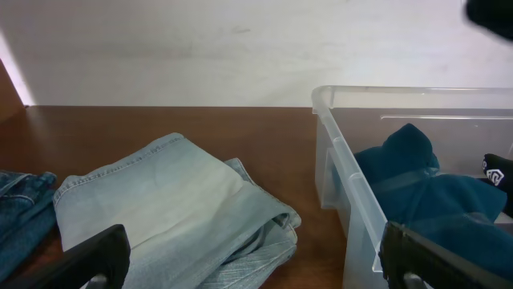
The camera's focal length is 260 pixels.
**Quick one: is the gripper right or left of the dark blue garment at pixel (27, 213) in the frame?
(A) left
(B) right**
(B) right

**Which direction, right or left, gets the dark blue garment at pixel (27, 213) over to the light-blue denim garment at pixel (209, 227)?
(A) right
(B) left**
(A) right

